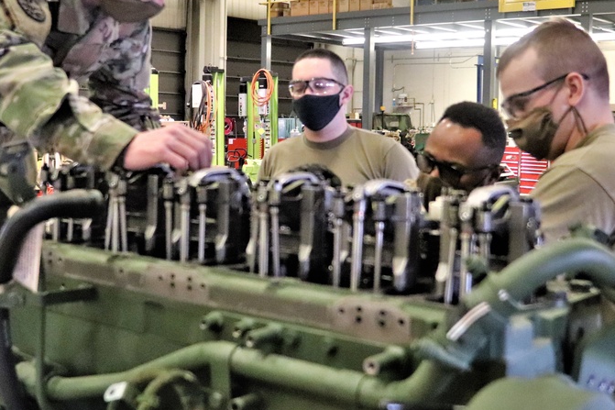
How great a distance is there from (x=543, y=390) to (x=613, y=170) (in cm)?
101

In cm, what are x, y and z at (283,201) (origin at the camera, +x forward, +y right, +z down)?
(155, -5, -1)

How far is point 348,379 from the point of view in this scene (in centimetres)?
125

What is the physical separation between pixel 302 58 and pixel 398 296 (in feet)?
7.04

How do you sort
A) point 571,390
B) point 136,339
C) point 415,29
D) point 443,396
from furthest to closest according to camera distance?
point 415,29 → point 136,339 → point 443,396 → point 571,390

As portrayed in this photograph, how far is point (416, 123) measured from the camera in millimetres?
19388

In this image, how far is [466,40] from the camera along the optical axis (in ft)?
50.9

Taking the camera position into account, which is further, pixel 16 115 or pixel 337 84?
pixel 337 84

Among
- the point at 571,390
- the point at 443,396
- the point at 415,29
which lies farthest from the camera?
the point at 415,29

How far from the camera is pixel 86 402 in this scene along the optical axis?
176 centimetres

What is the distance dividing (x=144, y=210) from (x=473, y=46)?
15.6 metres

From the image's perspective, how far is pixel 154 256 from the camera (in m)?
1.75

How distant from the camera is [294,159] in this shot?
11.2 feet

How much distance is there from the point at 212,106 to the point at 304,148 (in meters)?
8.52

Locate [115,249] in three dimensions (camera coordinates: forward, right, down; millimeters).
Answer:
(1773, -422, 99)

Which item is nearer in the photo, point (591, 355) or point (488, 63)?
point (591, 355)

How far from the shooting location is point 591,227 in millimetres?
1395

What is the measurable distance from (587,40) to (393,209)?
100 centimetres

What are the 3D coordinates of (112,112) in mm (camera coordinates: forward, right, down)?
(2364, -577, -273)

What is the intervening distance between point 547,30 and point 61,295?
137 cm

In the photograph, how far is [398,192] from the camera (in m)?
1.46

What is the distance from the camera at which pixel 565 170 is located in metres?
1.90

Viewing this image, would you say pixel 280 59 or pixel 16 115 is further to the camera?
pixel 280 59
